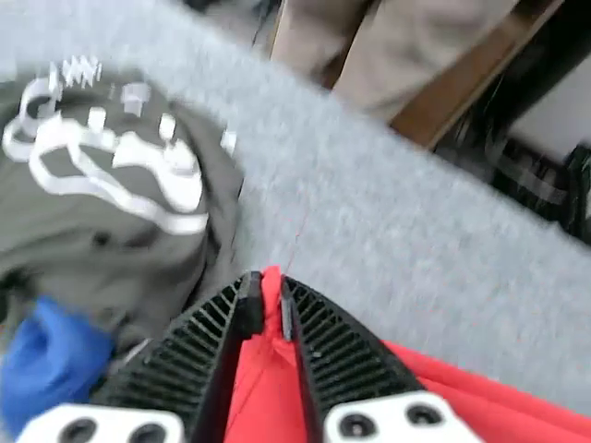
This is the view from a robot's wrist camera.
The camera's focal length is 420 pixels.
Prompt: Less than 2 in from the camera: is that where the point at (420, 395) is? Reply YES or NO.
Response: NO

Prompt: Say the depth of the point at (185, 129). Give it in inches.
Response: Estimated at 11.0 in.

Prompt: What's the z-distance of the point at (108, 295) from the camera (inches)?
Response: Depth: 7.7 in.

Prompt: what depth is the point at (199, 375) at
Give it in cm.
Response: 8.8 cm, roughly.

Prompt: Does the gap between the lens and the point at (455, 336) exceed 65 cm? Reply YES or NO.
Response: NO

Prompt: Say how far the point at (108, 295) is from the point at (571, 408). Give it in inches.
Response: That's roughly 12.0 in.

